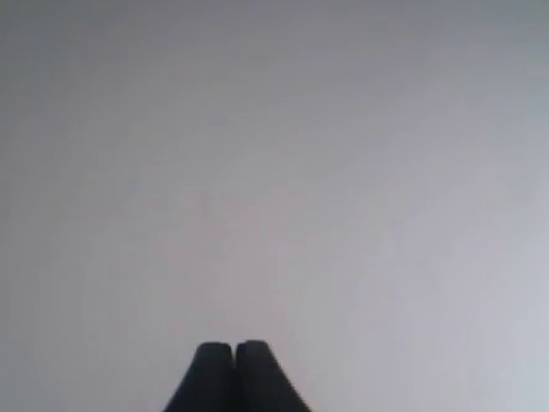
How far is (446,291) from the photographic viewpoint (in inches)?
19.94

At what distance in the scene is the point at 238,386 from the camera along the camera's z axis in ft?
0.319

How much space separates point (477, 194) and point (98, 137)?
0.318 metres

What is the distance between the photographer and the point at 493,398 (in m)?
0.491

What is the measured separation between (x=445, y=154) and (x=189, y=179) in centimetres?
21.7

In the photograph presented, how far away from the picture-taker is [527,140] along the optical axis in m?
0.551

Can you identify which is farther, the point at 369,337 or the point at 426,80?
the point at 426,80

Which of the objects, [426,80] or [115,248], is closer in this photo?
[115,248]

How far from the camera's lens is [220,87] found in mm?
519

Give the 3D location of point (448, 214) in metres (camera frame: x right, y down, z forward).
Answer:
(0.143, 0.007, 0.523)

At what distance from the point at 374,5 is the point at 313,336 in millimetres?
297

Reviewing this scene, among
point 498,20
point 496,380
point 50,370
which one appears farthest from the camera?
point 498,20

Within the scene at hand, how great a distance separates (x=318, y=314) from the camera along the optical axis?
19.13 inches

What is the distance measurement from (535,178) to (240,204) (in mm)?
252

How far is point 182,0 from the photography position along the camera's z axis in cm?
53.3

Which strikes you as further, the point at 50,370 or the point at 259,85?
the point at 259,85

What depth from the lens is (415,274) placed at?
0.506 m

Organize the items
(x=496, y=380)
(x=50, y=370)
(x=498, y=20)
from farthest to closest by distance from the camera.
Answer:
1. (x=498, y=20)
2. (x=496, y=380)
3. (x=50, y=370)

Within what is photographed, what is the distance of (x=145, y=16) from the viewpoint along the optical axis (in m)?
0.524

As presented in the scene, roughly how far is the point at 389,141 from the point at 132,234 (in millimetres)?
229

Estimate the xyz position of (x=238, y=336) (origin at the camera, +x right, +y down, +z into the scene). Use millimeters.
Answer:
(-28, 101, 472)

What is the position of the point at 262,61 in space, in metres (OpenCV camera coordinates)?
(-0.011, -0.124, 0.531)

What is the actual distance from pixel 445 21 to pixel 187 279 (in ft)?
1.066
